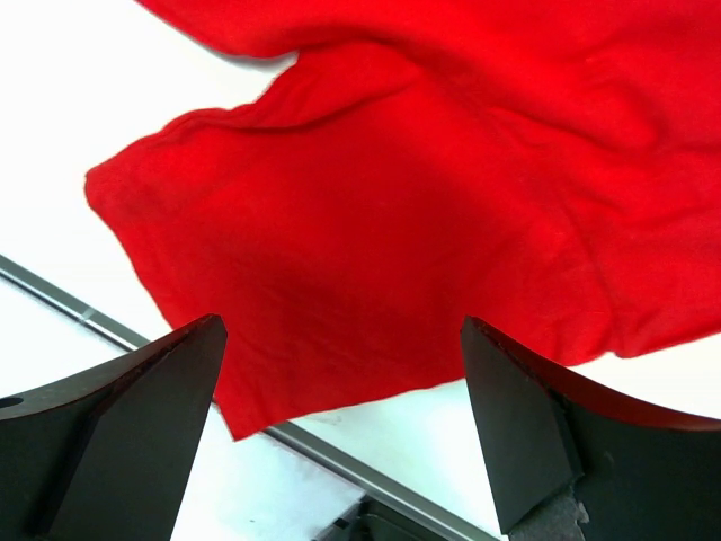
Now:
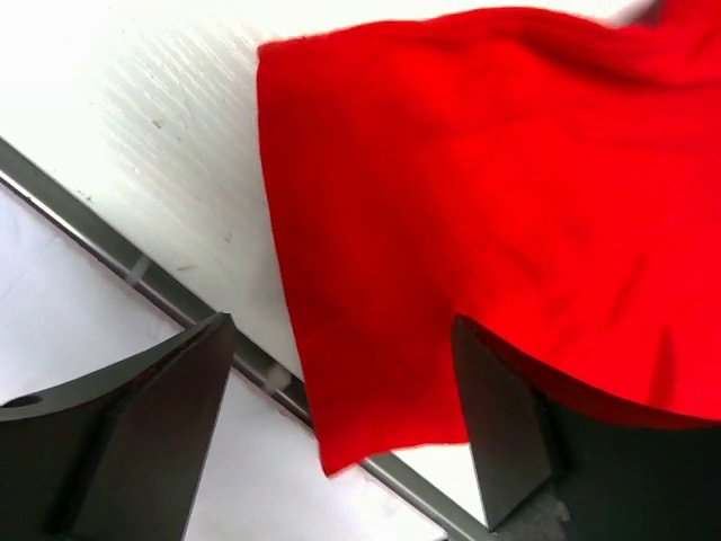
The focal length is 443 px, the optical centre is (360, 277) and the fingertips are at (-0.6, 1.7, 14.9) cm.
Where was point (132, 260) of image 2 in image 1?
[82, 310]
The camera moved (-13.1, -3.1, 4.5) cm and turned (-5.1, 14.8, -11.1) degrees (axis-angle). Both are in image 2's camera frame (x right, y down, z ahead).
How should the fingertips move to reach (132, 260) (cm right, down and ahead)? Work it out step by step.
In image 1: (82, 310)
Lens distortion: small
Without the rotation = (82, 310) rotated by (5.1, -14.8, 11.1) degrees = (-112, 193)
Parallax in x = -112 - 132 = -244 px
Pixels from centre = -112 - 360 = -472 px
Depth = (focal length × move right - pixels from centre × move ahead) / parallax = (443 × (-13.1) - (-472) × 4.5) / (-244) = (-5803.3 - (-2124)) / (-244) = -3679.3 / (-244) = 15.1 cm
Right of the camera = (x - centre x) × depth / focal length = (132 - 360) × 15.1 / 443 = -7.8 cm
Down from the camera = (y - centre y) × depth / focal length = (260 - 277) × 15.1 / 443 = -0.6 cm
Offset = (right, down, depth) - fingertips = (-7.8, -0.6, 15.1) - (-0.6, 1.7, 14.9) = (-7.2, -2.3, 0.2) cm
Would the fingertips close on that exact spot? no
